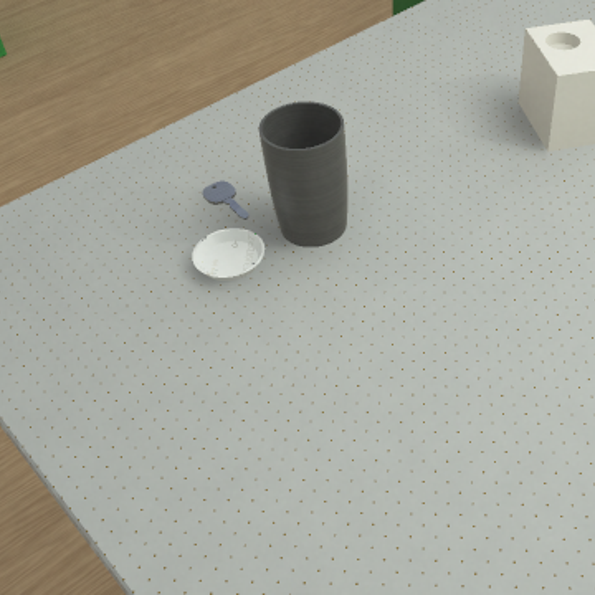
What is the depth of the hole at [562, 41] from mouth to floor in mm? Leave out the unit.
11
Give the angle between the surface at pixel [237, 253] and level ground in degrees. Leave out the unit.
0
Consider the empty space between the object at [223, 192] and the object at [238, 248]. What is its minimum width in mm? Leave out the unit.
23
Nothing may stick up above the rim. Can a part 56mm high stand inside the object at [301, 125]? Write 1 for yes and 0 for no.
1
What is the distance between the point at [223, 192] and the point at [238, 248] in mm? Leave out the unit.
76
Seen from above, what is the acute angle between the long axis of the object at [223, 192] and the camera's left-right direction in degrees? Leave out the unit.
56
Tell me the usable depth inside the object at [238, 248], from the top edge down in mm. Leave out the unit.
8
